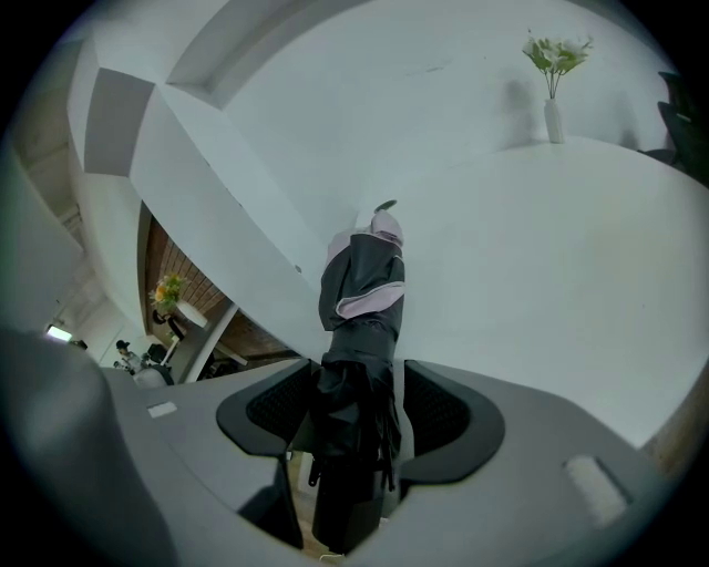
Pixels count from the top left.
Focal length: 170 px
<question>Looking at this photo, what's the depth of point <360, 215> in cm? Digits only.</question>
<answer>48.8</answer>
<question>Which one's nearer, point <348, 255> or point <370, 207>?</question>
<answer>point <348, 255></answer>
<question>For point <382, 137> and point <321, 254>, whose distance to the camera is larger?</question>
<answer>point <321, 254></answer>
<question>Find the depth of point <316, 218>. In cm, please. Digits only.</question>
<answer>55.6</answer>
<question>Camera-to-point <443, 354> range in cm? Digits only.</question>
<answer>11.4</answer>
